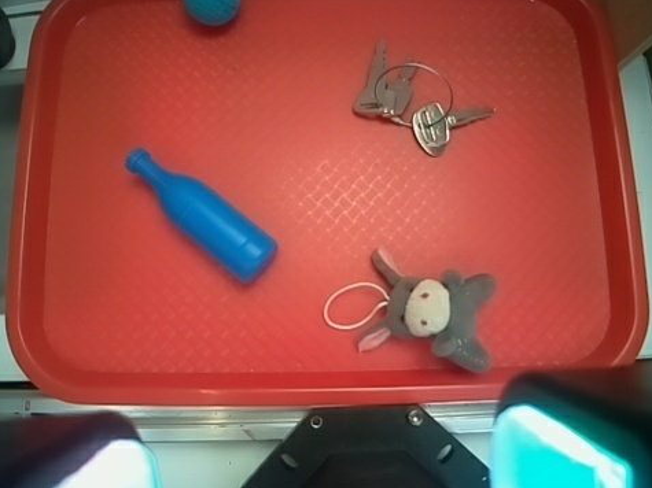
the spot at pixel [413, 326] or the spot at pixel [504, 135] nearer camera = the spot at pixel [413, 326]
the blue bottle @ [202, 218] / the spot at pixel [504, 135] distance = 19.9 cm
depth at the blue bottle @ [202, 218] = 26.5 cm
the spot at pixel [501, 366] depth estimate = 27.3 cm
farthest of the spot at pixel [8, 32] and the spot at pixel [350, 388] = the spot at pixel [8, 32]
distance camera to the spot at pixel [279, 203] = 28.7 cm
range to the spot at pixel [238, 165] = 29.0 cm
